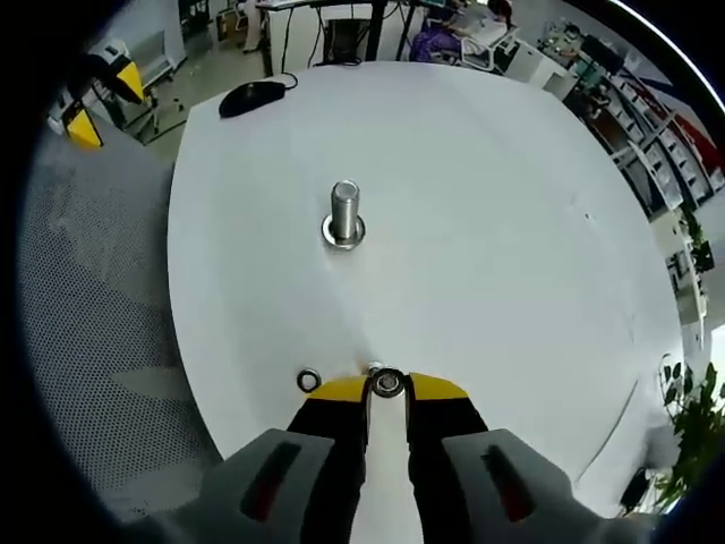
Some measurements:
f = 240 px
Which is nearer in depth, the point at column 552, row 151 or the black mouse at pixel column 252, row 99? -> That would be the black mouse at pixel column 252, row 99.
Need the closer of the point at column 513, row 382 and the small metal washer at pixel column 387, row 383 to the camera. -> The nearer one is the small metal washer at pixel column 387, row 383.
Report the depth value at the threaded stud at pixel column 343, row 215. Measure in meters. -> Somewhere near 0.171m.
Could you estimate how far the table at pixel column 510, row 227 is from the camera, in meters? -> The table at pixel column 510, row 227 sits about 0.253m away.
From this vantage point, how far off is the point at column 529, row 354, in meters? -> 0.203m from the camera.
